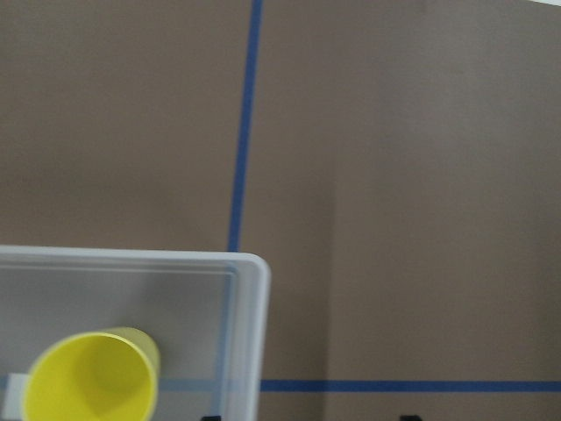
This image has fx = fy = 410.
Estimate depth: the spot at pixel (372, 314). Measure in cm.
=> 36.3
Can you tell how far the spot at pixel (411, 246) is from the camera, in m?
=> 0.377
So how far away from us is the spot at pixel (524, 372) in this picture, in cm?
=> 38.1
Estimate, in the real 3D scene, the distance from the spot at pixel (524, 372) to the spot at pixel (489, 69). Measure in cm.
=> 29.8
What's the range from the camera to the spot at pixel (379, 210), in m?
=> 0.376
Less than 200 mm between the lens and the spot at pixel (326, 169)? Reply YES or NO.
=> NO
